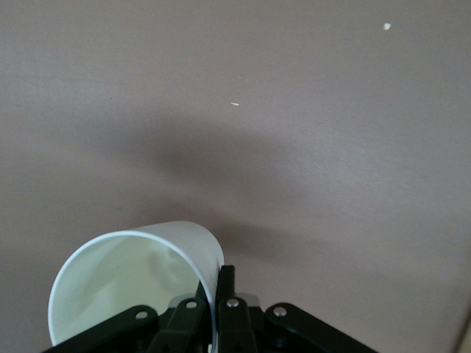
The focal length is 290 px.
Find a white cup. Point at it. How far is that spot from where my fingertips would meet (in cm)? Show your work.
Where the fingertips would meet: pixel (218, 281), depth: about 16.4 cm
White cup: pixel (148, 265), depth: about 19.2 cm
Ahead = object depth - fingertip depth = 19.2 - 16.4 = 2.8 cm
Right of the fingertips: about -4.9 cm
Down from the fingertips: about -0.1 cm
Straight-line distance = sqrt(ahead^2 + right^2 + down^2) = sqrt(2.8^2 + (-4.9)^2 + (-0.1)^2) = 5.6 cm
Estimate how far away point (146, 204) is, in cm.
23.8
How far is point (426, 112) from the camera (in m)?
0.211
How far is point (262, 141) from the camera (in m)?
0.225
